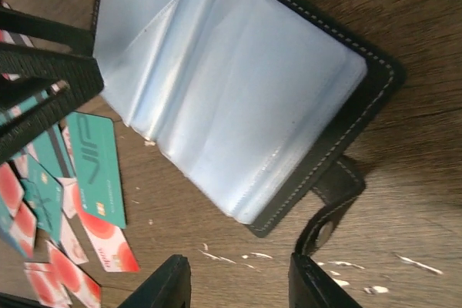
If a hook dragged the red circle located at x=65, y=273 horizontally until it reached the nearer side edge of the picture, would it move right or left?
=> left
If you spun the picture half a turn, which of the red circle or the teal card located at x=92, y=132 would sit higher in the frame?
=> the red circle
If the red circle slid a bit leftward in the camera's view, would the room between it and the gripper become smaller or larger?
=> larger
Which is nearer to bumping into the bottom border of the picture: the red circle or the teal card located at x=92, y=132?
=> the red circle
Which side of the image centre is crowded by the teal card located at x=92, y=132, left or right?
=> left
